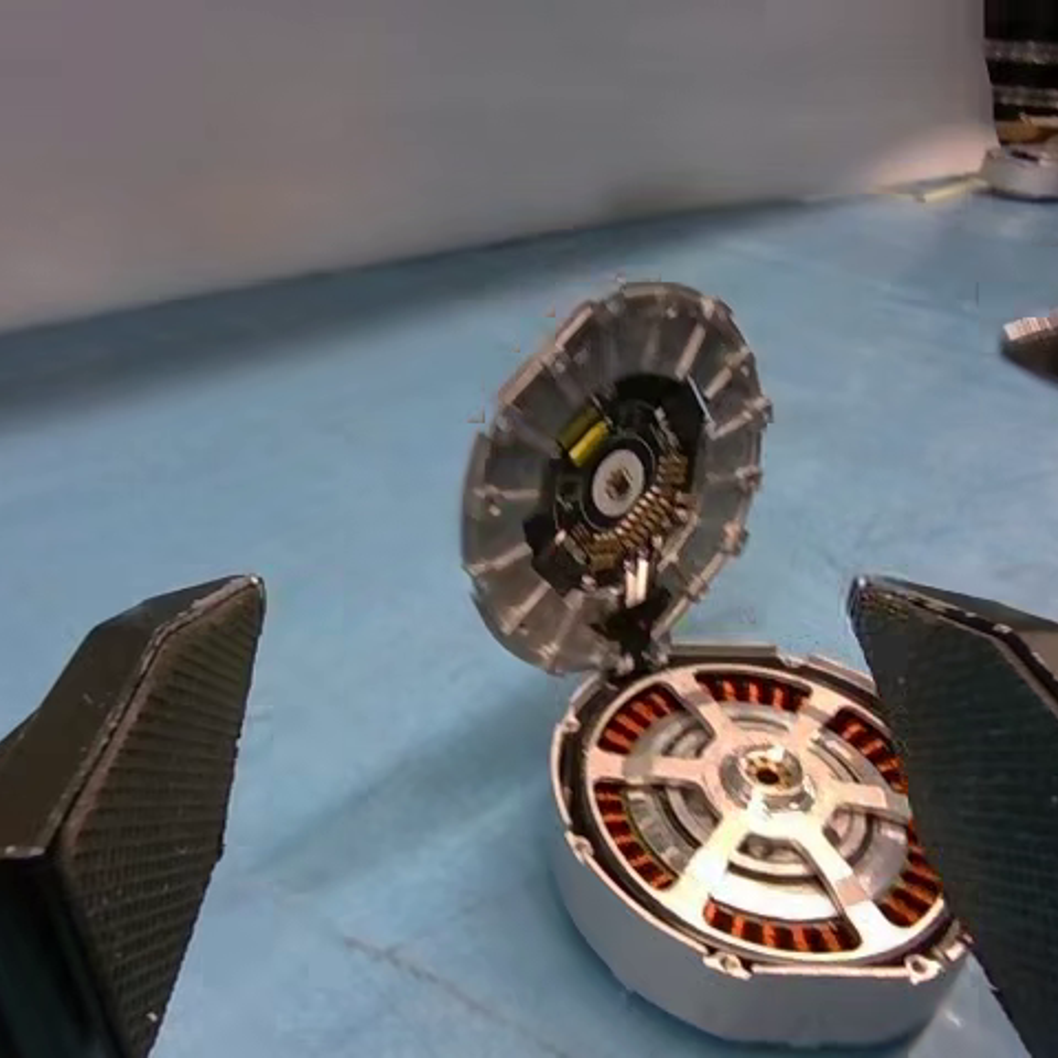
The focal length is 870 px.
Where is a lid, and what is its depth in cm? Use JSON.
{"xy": [613, 461], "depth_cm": 20.2}
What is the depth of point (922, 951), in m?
0.16
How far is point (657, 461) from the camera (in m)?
0.21
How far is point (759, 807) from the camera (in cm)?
18.7
